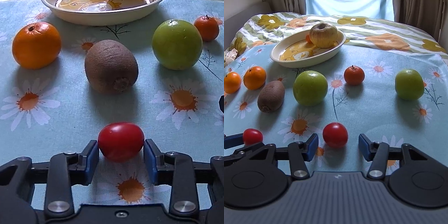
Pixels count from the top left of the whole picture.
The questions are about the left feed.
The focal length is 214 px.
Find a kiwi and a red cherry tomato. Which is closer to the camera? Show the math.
Kiwi: at (111, 66), depth ≈ 18.5 cm
Red cherry tomato: at (121, 142), depth ≈ 14.0 cm
Depths: 14.0 < 18.5
Closer to the camera: red cherry tomato
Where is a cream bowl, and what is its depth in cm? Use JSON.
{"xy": [102, 13], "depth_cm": 24.3}
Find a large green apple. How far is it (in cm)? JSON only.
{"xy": [177, 44], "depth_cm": 20.2}
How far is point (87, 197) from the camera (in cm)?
14.3
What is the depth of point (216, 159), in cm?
9.4
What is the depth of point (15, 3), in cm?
35.5
